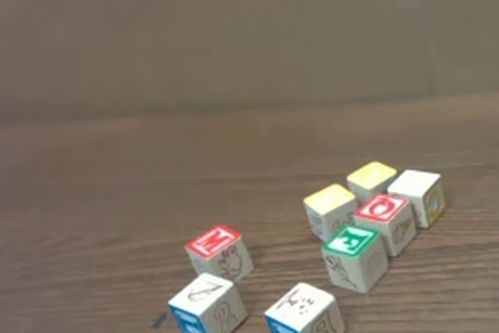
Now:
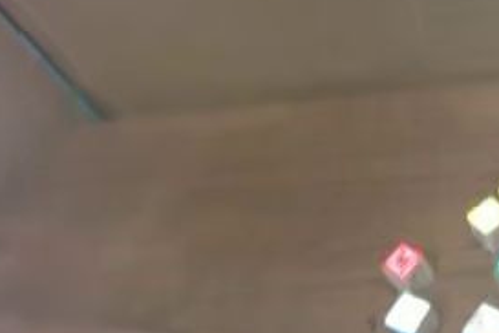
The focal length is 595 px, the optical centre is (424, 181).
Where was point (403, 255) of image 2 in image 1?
[216, 236]
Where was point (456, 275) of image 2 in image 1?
[279, 265]
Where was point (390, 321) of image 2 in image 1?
[176, 302]
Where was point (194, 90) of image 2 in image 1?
[34, 100]
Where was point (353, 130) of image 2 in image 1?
[203, 139]
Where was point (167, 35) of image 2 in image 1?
[10, 27]
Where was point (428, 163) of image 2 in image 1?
[278, 166]
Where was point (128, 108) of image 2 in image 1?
out of view
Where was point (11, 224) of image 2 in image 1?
out of view
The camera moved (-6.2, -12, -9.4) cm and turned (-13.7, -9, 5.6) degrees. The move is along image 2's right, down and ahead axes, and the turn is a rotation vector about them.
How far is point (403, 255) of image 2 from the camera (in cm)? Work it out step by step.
Match in image 1: (216, 236)
Lens distortion: small
With the camera's turn undone = (216, 236) rotated by (13.7, 9, -5.6) degrees = (315, 108)
Disparity in y = 108 - 255 = -147 px
Pixels from centre = 108 - 181 = -73 px
Depth = (focal length * move down - pixels from centre * move ahead) / disparity = (595 * (-12) - (-73) * (-9.4)) / (-147) = (-7140 - 686.2) / (-147) = -7826.2 / (-147) = 53.2 cm
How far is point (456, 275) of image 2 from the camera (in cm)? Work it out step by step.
Match in image 1: (279, 265)
Lens distortion: small
With the camera's turn undone = (279, 265) rotated by (13.7, 9, -5.6) degrees = (378, 130)
Disparity in y = 130 - 275 = -145 px
Pixels from centre = 130 - 181 = -51 px
Depth = (focal length * move down - pixels from centre * move ahead) / disparity = (595 * (-12) - (-51) * (-9.4)) / (-145) = (-7140 - 479.4) / (-145) = -7619.4 / (-145) = 52.5 cm
